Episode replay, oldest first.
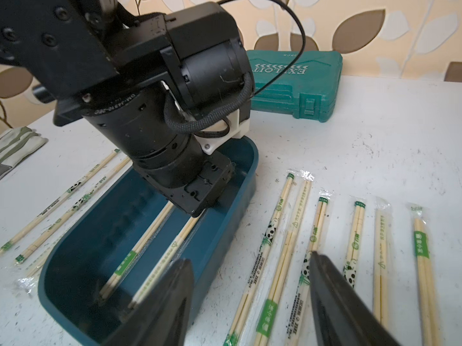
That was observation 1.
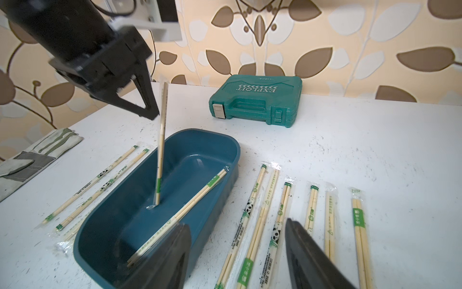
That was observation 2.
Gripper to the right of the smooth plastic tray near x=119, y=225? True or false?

True

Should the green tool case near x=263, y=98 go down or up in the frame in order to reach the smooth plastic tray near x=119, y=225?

Down

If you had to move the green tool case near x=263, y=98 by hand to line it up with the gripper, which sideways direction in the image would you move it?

Left

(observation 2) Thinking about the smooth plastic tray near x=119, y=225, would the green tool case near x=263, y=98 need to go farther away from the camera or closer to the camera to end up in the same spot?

Closer

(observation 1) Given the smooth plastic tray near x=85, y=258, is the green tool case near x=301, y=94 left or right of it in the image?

Right

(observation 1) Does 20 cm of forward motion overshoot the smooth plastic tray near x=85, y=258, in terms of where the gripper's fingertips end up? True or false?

True

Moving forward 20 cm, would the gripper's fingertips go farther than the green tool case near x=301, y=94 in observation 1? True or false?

False

